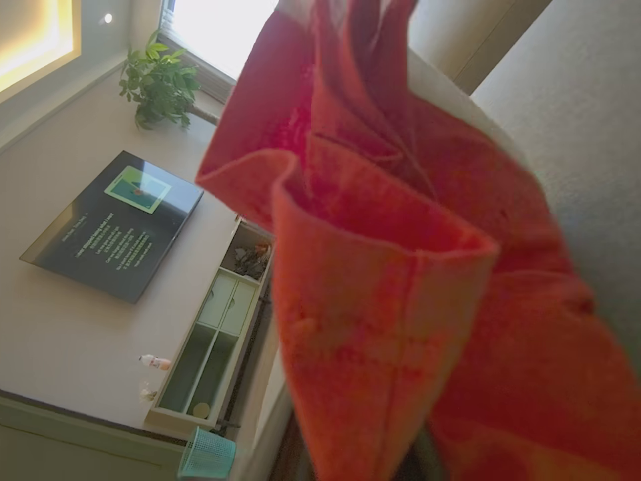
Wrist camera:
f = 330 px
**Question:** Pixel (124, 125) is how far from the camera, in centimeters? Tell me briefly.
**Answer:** The camera depth at pixel (124, 125) is 299 centimeters.

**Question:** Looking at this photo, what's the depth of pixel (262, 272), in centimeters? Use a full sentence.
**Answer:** In this image, the depth of pixel (262, 272) is roughly 238 centimeters.

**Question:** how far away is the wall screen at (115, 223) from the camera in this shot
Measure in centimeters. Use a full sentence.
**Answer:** Judging by eye, the wall screen at (115, 223) is 242 centimeters from the camera.

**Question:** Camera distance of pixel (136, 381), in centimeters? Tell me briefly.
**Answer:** The depth of pixel (136, 381) is 205 centimeters.

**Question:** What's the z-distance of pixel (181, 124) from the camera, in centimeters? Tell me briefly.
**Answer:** The distance between the lens and pixel (181, 124) is 324 centimeters.

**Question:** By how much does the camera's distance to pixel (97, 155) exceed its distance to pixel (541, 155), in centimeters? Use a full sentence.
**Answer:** Pixel (97, 155) is more remote from the camera than pixel (541, 155) by 254 centimeters.

